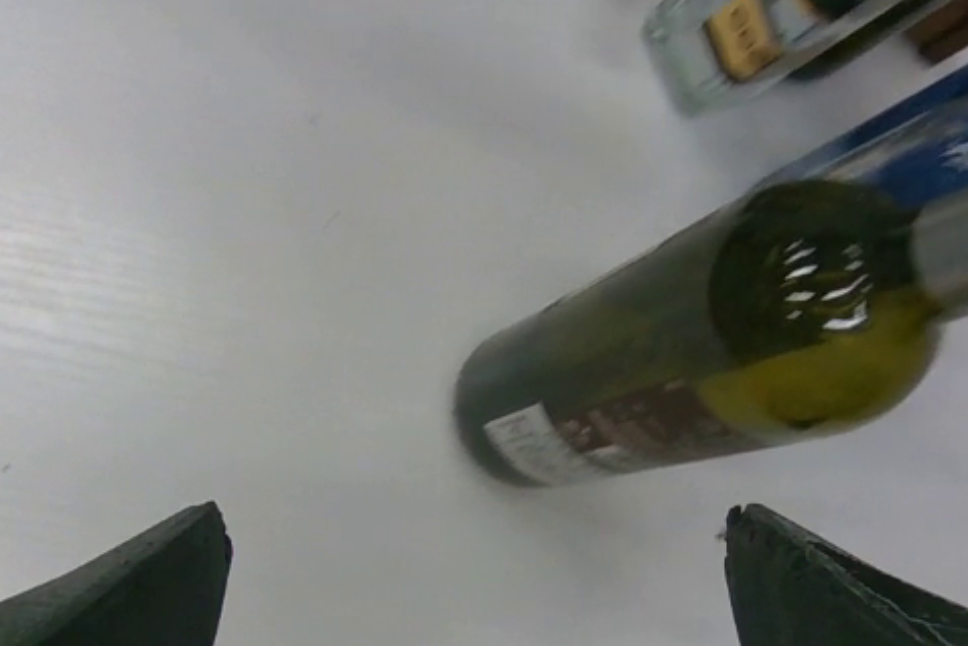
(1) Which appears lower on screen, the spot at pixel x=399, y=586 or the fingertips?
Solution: the spot at pixel x=399, y=586
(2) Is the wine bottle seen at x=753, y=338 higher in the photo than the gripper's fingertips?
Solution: yes
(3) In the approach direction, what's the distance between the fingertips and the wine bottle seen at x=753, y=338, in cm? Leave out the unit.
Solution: 8.2
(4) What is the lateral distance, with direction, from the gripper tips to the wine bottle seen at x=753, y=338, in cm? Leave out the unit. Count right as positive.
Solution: 7.3
